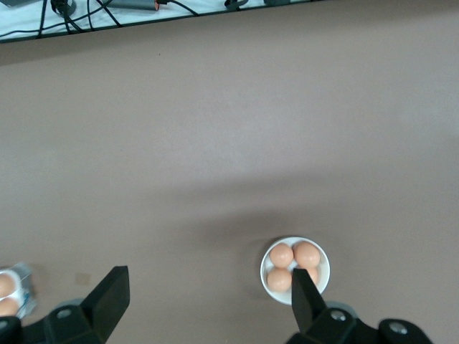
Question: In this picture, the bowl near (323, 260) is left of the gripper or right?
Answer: right

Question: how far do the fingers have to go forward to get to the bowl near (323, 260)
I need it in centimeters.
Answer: 31.2

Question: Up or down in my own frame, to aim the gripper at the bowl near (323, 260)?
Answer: down

